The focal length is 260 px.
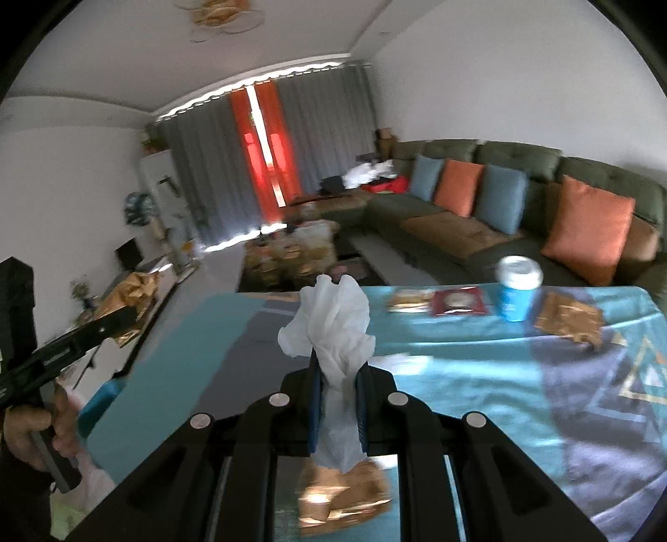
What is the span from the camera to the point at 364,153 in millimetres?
3494

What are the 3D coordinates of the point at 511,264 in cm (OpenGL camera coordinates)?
(22.5, 3.3, -27.2)

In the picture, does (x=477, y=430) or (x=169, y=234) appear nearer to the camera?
(x=477, y=430)

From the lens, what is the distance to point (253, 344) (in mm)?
366

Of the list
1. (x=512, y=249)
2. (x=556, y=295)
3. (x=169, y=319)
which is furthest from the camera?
(x=169, y=319)

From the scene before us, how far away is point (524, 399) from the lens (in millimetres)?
191

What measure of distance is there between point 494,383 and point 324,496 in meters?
0.200

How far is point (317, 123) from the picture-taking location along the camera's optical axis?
3.178 metres

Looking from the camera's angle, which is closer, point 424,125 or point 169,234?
point 424,125

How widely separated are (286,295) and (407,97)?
3.216m

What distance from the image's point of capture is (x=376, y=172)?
2843mm

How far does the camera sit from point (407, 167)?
2475 mm

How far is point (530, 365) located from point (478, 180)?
160.1 cm

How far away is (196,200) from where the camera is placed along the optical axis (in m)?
3.331

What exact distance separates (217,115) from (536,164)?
12.653ft

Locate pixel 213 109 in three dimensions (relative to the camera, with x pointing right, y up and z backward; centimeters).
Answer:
(-179.6, 263.9, -275.1)

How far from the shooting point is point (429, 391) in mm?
242

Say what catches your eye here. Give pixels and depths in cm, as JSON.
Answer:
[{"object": "red snack packet", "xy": [459, 302], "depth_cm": 33.9}, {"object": "blue paper cup", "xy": [519, 288], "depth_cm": 25.5}, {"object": "white tissue", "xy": [334, 325], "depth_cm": 11.5}, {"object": "biscuit packet", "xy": [411, 300], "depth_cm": 36.7}]
